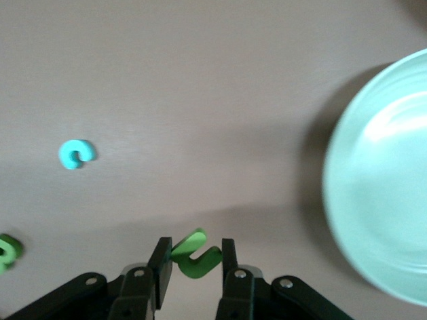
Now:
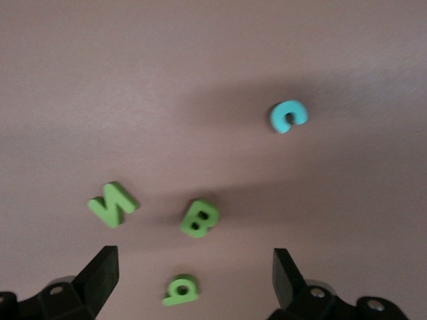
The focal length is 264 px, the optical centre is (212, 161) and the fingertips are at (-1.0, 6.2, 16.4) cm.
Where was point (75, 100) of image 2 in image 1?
out of view
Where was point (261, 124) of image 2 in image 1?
[52, 160]
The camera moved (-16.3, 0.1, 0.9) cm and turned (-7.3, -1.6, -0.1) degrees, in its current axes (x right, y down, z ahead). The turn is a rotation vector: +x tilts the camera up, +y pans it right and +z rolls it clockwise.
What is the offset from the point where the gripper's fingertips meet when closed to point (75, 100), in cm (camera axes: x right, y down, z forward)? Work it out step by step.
Same point in image 1: out of view, so can't triangulate
Depth by eye ≈ 21.0 cm
Right of the camera = (x - centre x) * depth / focal length = (75 - 212) * 21.0 / 264 = -10.9 cm
Down from the camera = (y - centre y) * depth / focal length = (100 - 161) * 21.0 / 264 = -4.9 cm
Offset = (right, down, depth) - fingertips = (-10.9, -4.9, 21.0) - (-1.0, 6.2, 16.4) = (-9.9, -11.1, 4.6) cm
Between the fingers? no
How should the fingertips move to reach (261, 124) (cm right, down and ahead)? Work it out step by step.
Same point in image 1: (52, 160)
Lens distortion: small
Corrected for the turn = (52, 160) rotated by (7.3, 1.6, 0.1) degrees = (61, 126)
Shift in x = 61 - 261 = -200 px
Pixels from centre = 61 - 212 = -151 px
Depth = (focal length * move right - pixels from centre * move ahead) / shift = (264 * (-16.3) - (-151) * 0.9) / (-200) = (-4303.2 - (-135.9)) / (-200) = -4167.3 / (-200) = 20.8 cm
Right of the camera = (x - centre x) * depth / focal length = (261 - 212) * 20.8 / 264 = 3.9 cm
Down from the camera = (y - centre y) * depth / focal length = (124 - 161) * 20.8 / 264 = -2.9 cm
Offset = (right, down, depth) - fingertips = (3.9, -2.9, 20.8) - (-1.0, 6.2, 16.4) = (4.9, -9.1, 4.4) cm
Between the fingers? no
